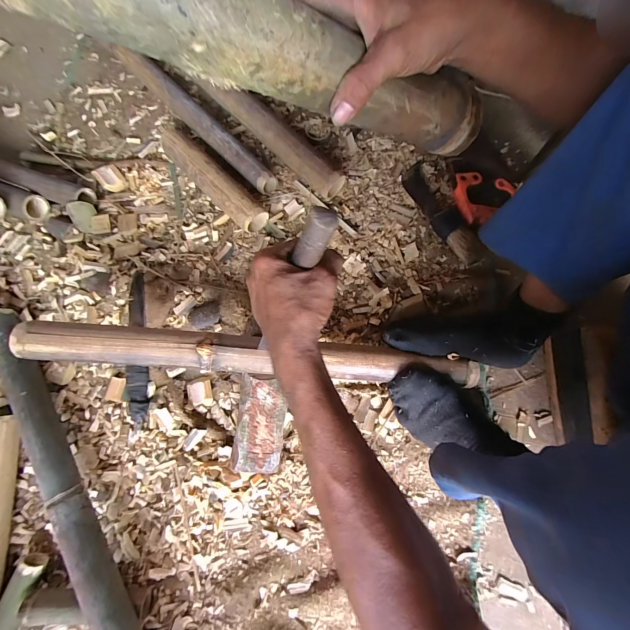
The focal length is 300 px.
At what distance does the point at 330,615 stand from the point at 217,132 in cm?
82.4

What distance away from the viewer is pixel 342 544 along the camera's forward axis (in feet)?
0.692

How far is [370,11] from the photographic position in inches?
9.09

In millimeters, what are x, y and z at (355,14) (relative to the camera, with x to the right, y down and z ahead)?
(32, -236, 236)

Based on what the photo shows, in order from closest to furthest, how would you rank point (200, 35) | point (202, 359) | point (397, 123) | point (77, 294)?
1. point (200, 35)
2. point (397, 123)
3. point (202, 359)
4. point (77, 294)

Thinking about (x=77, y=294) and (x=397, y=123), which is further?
(x=77, y=294)

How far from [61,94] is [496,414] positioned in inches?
42.83

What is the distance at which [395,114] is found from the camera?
28.8 centimetres

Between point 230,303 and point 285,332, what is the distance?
32.3cm

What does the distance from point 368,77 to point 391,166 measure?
1.355 feet

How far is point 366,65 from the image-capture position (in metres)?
0.235

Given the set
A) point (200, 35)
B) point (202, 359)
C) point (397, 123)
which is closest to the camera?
point (200, 35)

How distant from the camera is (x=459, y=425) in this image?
0.428 m

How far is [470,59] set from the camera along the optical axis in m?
0.265

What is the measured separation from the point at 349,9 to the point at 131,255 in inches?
19.98

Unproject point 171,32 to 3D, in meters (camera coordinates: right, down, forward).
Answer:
(-0.092, -0.181, 0.193)

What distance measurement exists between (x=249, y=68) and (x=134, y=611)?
0.635m

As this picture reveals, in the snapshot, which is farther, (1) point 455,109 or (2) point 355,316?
(2) point 355,316

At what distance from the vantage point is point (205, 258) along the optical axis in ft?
1.859

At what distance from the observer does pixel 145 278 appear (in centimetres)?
54.6

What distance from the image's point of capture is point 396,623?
18.2 centimetres

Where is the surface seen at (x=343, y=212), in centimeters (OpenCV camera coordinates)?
(5.6, -20.2, 59.2)
